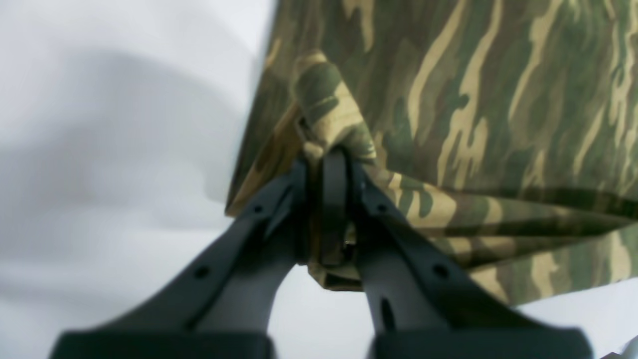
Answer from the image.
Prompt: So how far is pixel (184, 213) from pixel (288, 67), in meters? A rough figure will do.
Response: About 0.12 m.

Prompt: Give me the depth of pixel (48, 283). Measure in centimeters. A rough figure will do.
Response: The camera is 18 cm from pixel (48, 283).

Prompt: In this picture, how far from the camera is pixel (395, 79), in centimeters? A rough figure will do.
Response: Its depth is about 16 cm.

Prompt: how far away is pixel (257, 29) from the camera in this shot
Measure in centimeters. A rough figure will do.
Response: 17 cm or so.

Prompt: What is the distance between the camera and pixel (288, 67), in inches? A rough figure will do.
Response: About 7 in from the camera.

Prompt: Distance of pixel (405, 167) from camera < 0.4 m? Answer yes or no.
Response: Yes.

